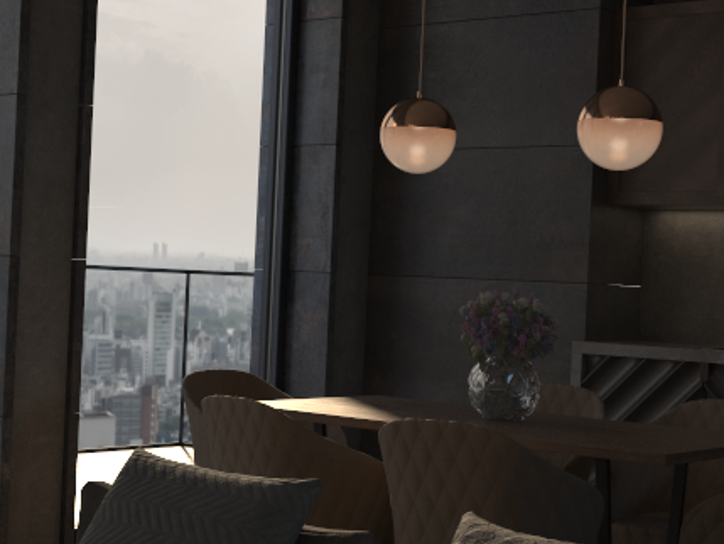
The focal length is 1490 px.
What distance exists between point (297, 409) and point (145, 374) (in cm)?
211

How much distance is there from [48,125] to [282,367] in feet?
6.51

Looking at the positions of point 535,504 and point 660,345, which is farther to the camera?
point 660,345

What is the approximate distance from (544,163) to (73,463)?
8.14ft

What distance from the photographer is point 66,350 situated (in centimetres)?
574

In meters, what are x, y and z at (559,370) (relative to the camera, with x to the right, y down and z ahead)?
(0.86, 0.43, 6.62)

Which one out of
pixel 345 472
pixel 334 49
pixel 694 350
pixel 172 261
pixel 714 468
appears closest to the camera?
pixel 345 472

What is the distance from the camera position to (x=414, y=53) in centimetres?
715

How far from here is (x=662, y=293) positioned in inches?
270

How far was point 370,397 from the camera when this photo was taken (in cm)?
511

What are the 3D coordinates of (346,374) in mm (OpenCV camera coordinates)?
(-75, 491, 7163)

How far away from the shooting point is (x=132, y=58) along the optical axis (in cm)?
634

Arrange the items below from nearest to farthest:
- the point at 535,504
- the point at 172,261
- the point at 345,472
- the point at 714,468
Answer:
the point at 535,504, the point at 345,472, the point at 714,468, the point at 172,261

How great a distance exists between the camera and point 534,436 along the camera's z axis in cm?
402

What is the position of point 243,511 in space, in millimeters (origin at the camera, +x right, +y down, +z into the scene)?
(-227, 457, 2842)

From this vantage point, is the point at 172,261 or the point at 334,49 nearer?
the point at 172,261

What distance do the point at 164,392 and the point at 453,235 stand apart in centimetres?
153

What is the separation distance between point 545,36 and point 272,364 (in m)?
1.98

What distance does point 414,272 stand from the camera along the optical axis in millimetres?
7105

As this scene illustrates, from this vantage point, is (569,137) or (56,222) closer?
(56,222)

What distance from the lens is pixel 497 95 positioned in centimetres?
686

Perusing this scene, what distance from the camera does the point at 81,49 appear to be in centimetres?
576

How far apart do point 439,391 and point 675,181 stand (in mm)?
1455
